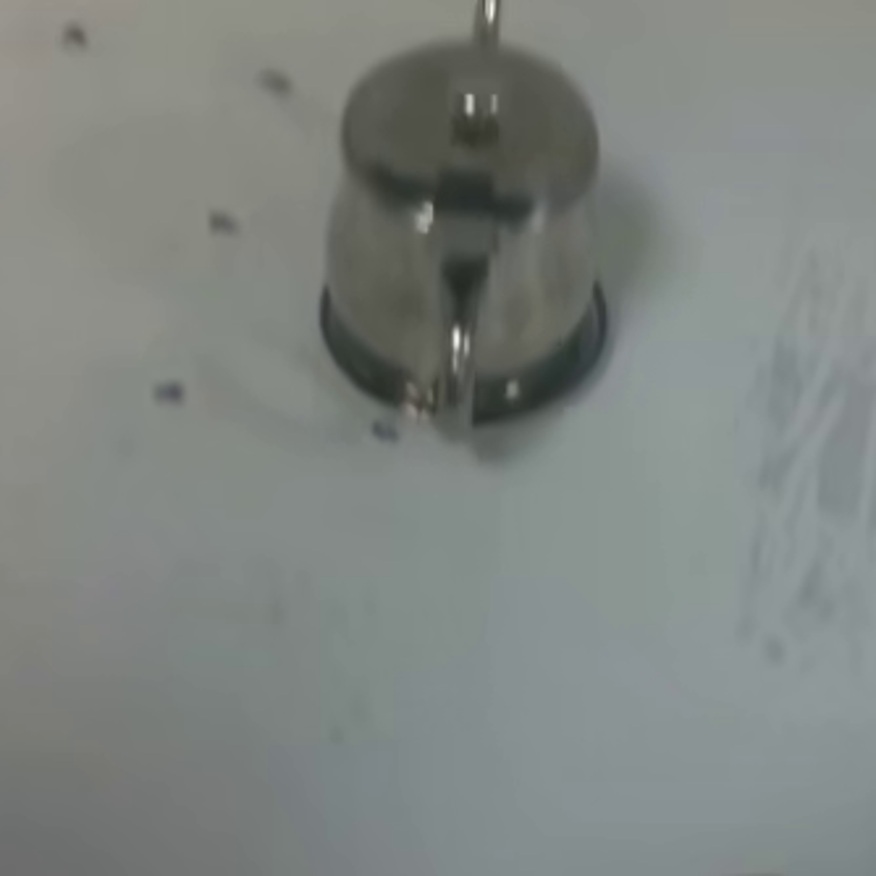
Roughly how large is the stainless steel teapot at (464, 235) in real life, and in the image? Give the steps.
Physical size ≈ 11.7 cm
Edges: (464, 43), (464, 428)
Apparent size = 428 - 43 = 385 px
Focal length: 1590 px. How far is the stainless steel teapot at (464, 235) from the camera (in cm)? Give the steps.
Distance from the camera = focal length × physical size / apparent size = 1590 × 11.7 / 385 = 48.3 cm
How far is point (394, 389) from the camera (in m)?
0.51
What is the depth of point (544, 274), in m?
0.47
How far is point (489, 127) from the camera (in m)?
0.45
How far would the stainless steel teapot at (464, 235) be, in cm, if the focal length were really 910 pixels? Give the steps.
Distance from the camera = focal length × physical size / apparent size = 910 × 11.7 / 385 = 27.7 cm
